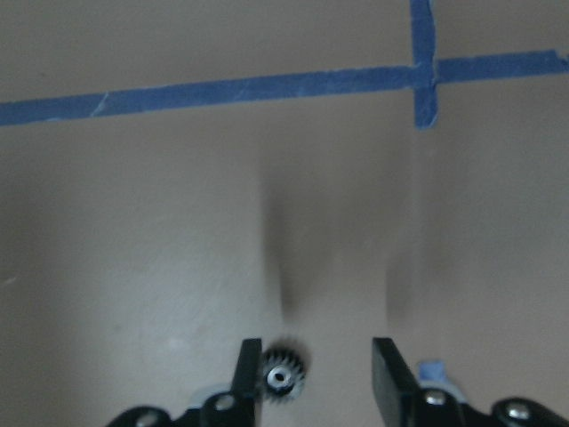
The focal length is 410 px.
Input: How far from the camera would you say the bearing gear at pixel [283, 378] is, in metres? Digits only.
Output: 0.185
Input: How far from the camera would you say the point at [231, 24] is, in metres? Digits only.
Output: 0.173
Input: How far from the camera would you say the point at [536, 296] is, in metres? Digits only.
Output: 0.180
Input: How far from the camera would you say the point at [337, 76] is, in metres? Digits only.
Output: 0.174
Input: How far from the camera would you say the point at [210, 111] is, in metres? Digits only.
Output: 0.177
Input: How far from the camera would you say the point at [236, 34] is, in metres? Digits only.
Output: 0.173
